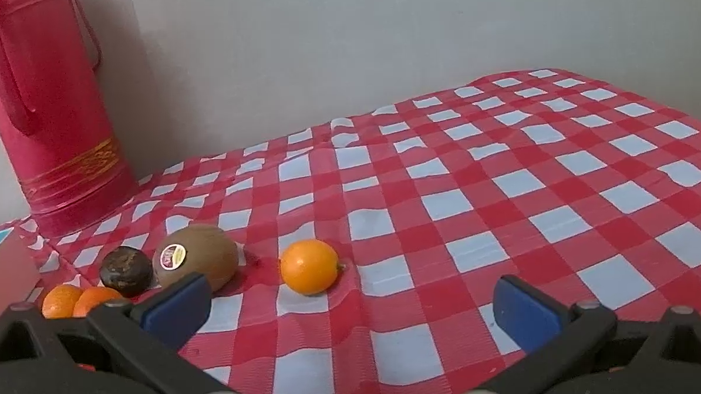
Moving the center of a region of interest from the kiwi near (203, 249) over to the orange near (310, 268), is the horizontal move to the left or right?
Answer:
right
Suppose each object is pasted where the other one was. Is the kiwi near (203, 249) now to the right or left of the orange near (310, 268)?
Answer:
right
